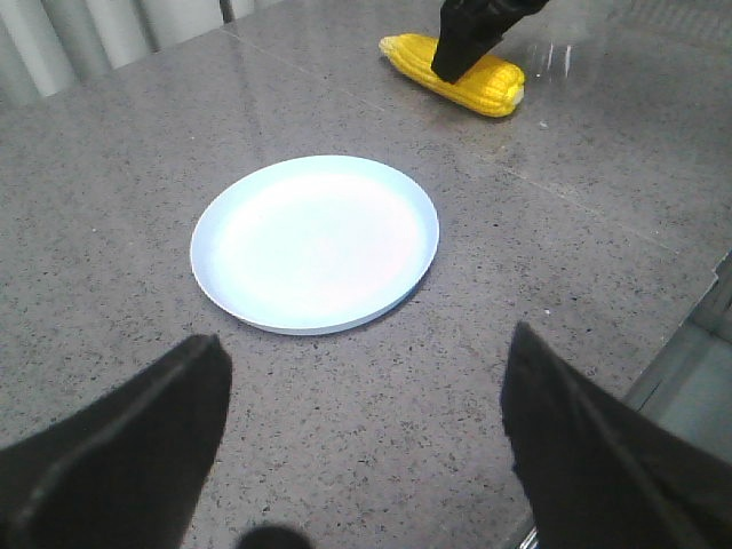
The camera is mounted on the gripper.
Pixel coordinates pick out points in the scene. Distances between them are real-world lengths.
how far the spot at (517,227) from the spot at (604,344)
Around 11.6 cm.
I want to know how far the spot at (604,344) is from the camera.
Around 35.4 cm.
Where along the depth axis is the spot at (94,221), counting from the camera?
Around 47.5 cm.
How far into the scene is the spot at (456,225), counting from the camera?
Around 43.8 cm.
